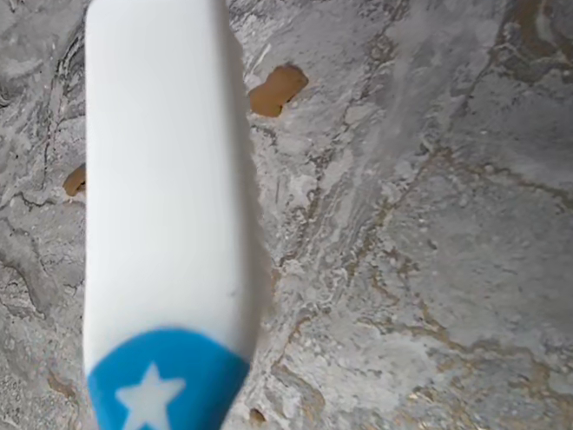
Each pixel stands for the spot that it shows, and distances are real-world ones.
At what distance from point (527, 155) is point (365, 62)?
70mm

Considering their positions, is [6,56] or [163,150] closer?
[163,150]

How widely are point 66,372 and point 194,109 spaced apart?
0.765 ft

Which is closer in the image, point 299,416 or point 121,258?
point 121,258

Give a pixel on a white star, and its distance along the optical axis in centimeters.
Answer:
(150, 400), 9.0 centimeters

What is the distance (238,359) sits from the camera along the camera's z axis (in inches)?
3.79

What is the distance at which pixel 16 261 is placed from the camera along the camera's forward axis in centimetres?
33.8

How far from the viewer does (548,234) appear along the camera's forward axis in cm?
21.0

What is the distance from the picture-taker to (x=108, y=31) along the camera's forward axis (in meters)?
0.128

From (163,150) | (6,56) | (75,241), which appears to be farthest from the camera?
(6,56)

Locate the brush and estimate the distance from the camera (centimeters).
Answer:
[166, 129], 11.5 centimeters

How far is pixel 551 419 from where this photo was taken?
199 mm

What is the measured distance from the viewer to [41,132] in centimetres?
35.0

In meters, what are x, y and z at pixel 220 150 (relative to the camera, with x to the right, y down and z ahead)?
(-0.014, -0.011, 0.112)

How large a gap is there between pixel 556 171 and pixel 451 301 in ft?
0.165

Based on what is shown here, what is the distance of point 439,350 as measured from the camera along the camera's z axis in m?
0.217

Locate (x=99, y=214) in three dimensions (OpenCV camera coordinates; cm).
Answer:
(-3.8, 0.0, 11.1)

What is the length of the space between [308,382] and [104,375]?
0.491 feet

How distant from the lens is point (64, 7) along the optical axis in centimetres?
36.3
